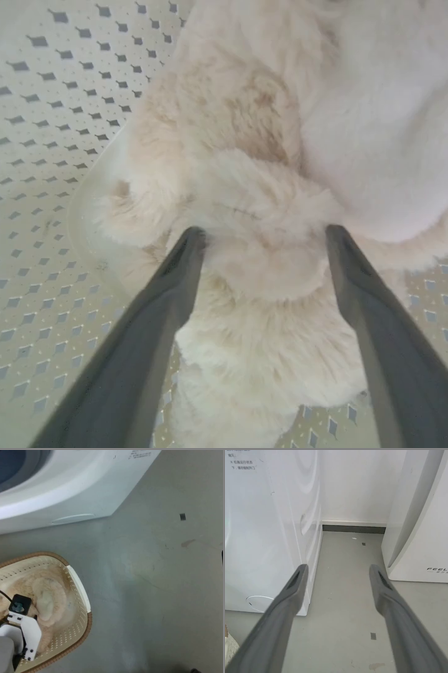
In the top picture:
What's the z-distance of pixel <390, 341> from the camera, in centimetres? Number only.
6.2
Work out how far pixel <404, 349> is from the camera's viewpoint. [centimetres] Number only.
5.9
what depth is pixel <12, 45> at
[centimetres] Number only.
12.5
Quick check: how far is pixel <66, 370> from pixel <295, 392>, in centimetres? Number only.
14.1
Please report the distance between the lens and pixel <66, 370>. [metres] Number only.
0.194
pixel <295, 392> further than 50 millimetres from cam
yep
